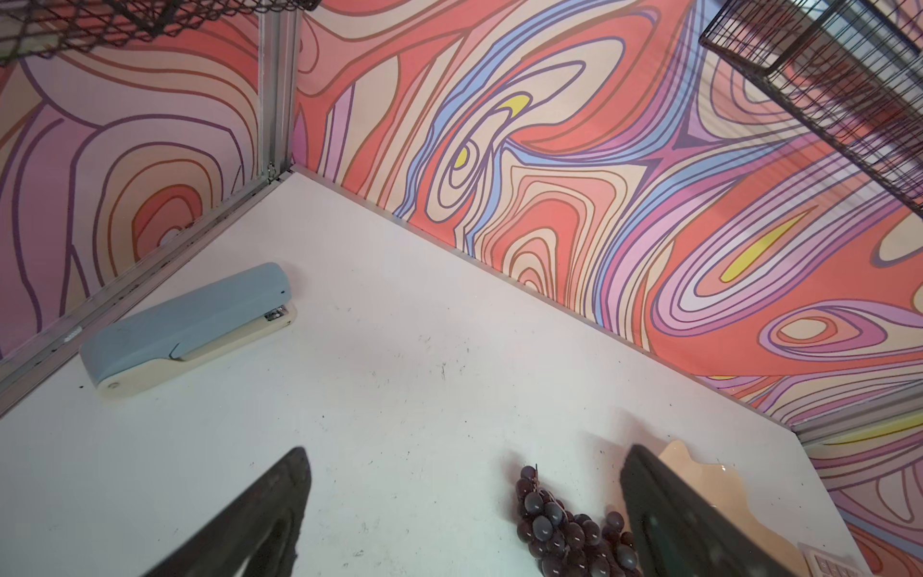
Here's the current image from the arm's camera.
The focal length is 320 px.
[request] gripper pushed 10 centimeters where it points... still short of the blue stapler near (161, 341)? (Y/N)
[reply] Y
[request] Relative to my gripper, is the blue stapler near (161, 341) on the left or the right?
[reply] left
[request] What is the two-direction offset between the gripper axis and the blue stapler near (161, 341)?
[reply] 23.4 centimeters to the left and 6.3 centimeters down
